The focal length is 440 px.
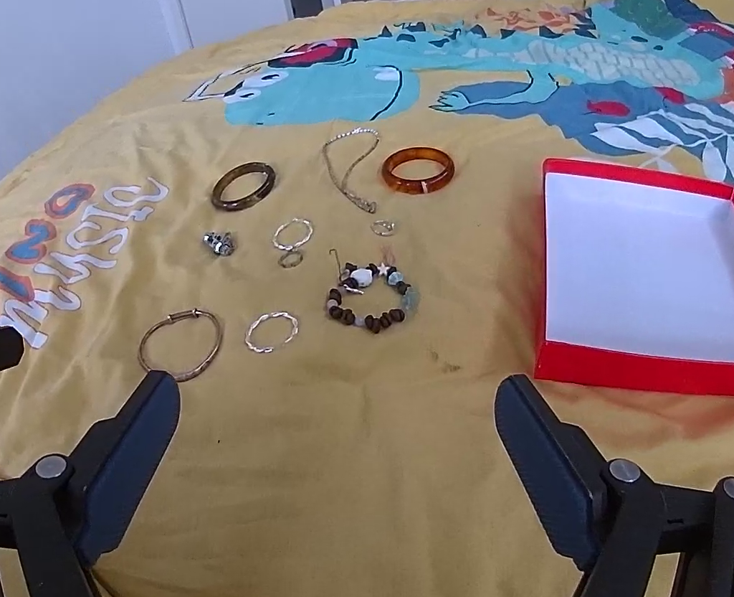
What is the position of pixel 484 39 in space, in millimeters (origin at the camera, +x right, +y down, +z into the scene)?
(242, -500, 742)

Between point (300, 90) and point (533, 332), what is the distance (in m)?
0.56

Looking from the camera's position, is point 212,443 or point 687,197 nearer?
point 212,443

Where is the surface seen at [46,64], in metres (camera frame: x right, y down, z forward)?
(-1.366, -0.971, 1.325)

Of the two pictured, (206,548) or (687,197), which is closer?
(206,548)

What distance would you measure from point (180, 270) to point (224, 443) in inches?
7.44

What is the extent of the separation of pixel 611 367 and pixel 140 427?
23.9 centimetres

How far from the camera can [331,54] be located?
76.6 cm

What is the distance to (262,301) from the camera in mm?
340

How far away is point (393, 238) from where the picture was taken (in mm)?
374

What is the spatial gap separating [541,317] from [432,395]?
0.275 feet

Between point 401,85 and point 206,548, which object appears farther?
point 401,85

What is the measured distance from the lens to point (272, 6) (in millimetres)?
1656

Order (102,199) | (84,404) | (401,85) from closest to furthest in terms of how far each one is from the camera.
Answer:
1. (84,404)
2. (102,199)
3. (401,85)

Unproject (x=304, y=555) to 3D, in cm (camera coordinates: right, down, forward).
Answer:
(-3.0, 13.5, 20.2)

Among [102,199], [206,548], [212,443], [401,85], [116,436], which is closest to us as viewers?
[116,436]

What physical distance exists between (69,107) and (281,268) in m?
1.88

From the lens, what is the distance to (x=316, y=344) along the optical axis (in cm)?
30.2

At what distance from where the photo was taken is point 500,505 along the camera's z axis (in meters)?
0.21

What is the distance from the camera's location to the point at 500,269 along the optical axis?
1.069ft

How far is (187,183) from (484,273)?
0.37 metres

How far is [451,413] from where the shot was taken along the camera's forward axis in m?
0.25

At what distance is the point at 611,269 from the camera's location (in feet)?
1.02
